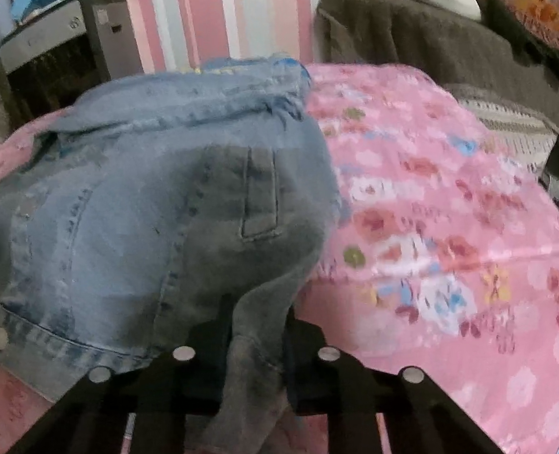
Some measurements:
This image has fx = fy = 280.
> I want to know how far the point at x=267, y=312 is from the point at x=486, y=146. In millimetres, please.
approx. 308 millimetres
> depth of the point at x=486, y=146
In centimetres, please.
approx. 24.6 centimetres
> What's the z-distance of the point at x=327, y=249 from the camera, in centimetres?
approx. 16.6 centimetres
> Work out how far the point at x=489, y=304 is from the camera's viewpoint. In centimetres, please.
approx. 12.7 centimetres
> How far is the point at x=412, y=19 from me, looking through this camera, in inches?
approx. 15.0 inches
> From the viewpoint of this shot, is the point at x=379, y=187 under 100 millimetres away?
no
